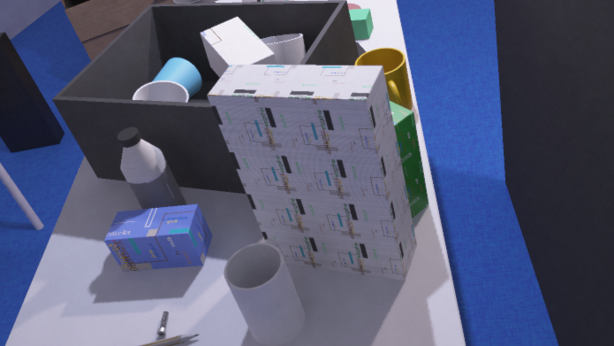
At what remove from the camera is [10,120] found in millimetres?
2702

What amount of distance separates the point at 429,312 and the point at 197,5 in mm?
714

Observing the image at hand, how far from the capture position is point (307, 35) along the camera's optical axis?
3.842 ft

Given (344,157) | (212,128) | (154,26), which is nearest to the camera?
(344,157)

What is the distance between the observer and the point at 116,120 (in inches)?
41.43

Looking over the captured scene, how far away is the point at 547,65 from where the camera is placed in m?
1.17

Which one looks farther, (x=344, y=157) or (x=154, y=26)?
(x=154, y=26)

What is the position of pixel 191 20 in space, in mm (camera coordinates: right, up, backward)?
(-215, 282, -1248)

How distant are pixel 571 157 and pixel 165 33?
777 mm

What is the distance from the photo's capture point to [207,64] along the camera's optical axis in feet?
4.30

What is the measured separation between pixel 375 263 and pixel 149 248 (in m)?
0.32

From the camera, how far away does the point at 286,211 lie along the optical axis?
843 millimetres

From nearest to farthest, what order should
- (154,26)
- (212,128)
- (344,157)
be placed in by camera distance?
1. (344,157)
2. (212,128)
3. (154,26)

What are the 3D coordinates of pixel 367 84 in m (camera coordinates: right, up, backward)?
(0.063, 0.092, -0.693)

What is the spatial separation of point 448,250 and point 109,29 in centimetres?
167.0

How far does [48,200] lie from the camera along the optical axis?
2503 millimetres

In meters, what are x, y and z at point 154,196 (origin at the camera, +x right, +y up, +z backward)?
(-0.224, -0.034, -0.991)

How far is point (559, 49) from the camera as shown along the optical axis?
106.2cm

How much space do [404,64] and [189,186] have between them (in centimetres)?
39.9

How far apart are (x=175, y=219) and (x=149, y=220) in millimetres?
39

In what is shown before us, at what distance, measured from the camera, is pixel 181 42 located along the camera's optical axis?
1295mm
